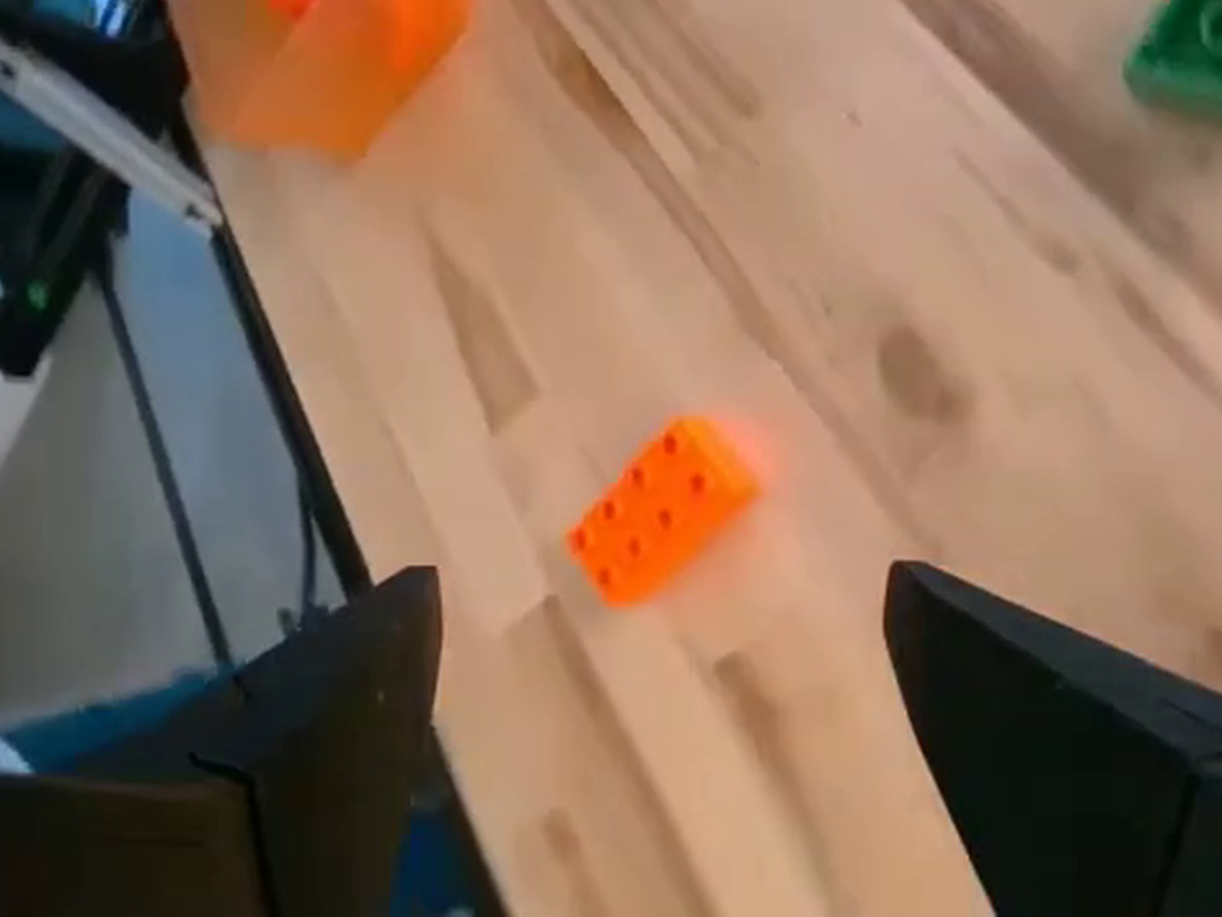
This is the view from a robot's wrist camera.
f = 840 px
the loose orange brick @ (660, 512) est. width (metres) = 0.039
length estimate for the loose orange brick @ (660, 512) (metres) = 0.071
